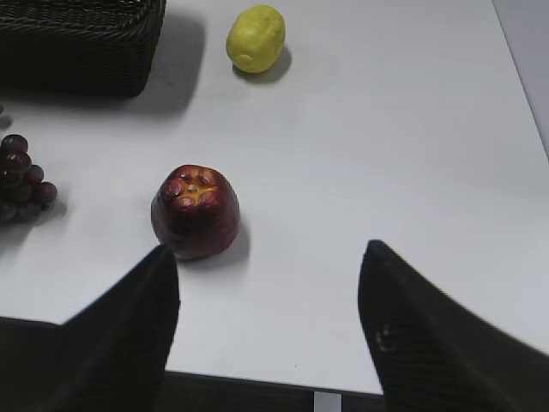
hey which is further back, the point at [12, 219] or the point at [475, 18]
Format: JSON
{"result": "point at [475, 18]"}
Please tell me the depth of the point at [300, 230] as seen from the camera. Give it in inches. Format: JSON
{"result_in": 15.4}
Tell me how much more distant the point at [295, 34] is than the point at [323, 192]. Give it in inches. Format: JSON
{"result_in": 6.3}
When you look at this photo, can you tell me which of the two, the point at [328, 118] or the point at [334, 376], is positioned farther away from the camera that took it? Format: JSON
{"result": "point at [328, 118]"}
